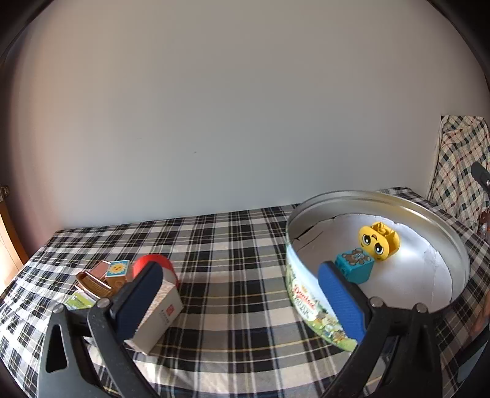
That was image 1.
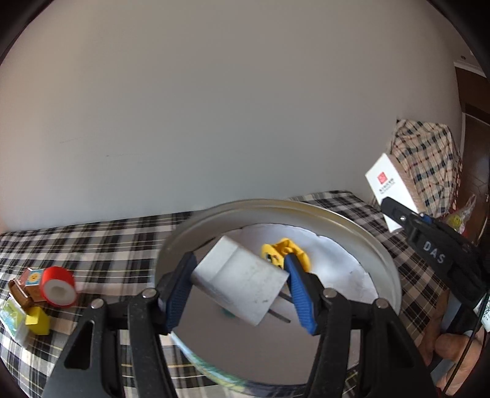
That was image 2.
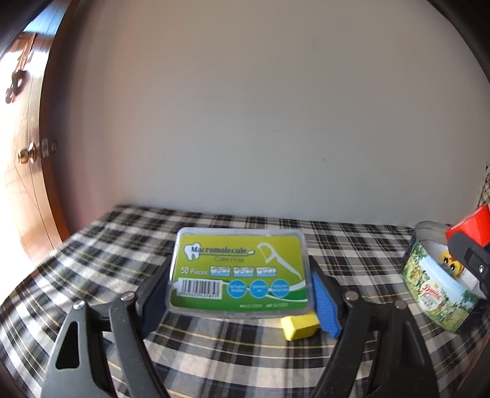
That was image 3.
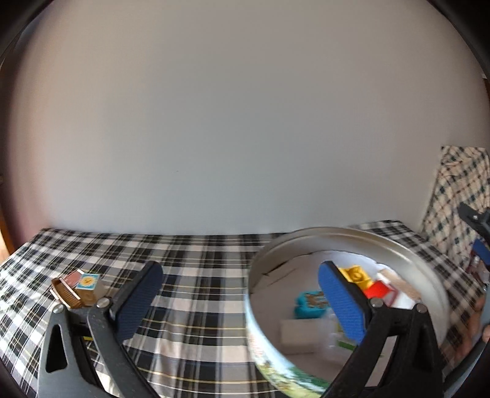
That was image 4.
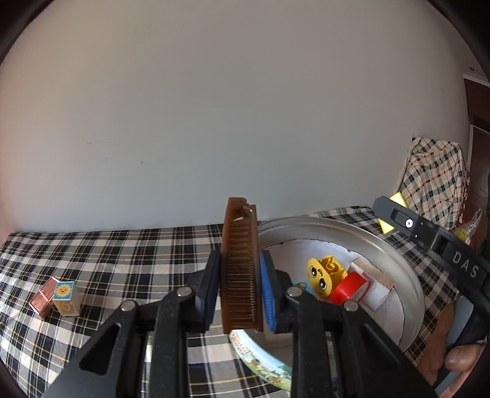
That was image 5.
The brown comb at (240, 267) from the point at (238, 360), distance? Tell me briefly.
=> Looks like 12.3 cm.
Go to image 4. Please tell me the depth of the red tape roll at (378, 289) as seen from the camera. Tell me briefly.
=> It's about 14.8 cm away.
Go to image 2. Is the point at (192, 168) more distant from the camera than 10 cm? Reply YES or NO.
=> YES
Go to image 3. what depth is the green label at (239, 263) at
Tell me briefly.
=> I'd say 9.2 cm.
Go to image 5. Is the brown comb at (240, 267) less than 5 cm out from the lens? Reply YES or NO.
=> NO
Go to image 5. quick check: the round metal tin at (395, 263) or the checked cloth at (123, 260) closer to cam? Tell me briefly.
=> The round metal tin, by the look of it.
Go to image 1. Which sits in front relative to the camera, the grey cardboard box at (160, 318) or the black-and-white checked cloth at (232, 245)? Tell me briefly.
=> The grey cardboard box.
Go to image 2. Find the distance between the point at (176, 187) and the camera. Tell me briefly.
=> Roughly 35.3 cm.
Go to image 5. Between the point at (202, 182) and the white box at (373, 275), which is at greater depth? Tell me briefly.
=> Looks like the point at (202, 182).
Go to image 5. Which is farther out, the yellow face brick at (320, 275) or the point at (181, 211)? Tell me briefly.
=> It's the point at (181, 211).
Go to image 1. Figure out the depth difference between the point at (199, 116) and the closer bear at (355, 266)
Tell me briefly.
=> 15.8 cm behind.
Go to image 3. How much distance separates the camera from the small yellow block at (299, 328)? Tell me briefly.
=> I'd say 13.8 cm.
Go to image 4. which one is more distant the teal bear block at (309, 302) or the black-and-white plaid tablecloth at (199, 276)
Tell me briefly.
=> The black-and-white plaid tablecloth.
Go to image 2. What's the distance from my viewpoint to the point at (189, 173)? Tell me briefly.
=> Maybe 35.0 cm.
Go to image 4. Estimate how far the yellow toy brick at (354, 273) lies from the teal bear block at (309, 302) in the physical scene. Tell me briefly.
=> My estimate is 8.0 cm.
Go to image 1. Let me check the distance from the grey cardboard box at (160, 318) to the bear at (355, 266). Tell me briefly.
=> My estimate is 20.4 cm.
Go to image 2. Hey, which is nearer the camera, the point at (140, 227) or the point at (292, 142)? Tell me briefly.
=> Pretty sure it's the point at (140, 227).
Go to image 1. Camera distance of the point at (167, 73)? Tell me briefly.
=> Maybe 27.5 cm.
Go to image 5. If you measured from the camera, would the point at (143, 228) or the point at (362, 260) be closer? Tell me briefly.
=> It's the point at (362, 260).
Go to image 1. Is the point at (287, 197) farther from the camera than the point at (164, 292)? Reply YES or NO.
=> YES
